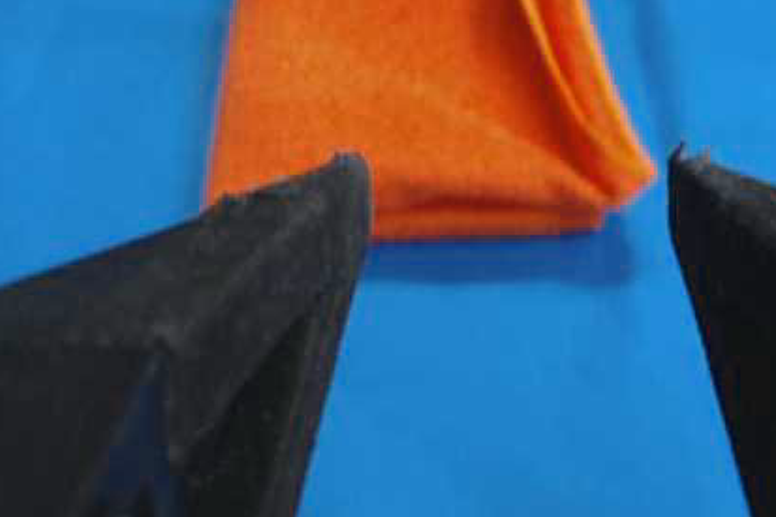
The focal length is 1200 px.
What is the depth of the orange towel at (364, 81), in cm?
42.4
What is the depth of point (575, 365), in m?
0.378
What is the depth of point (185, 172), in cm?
42.3
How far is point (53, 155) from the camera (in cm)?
42.6
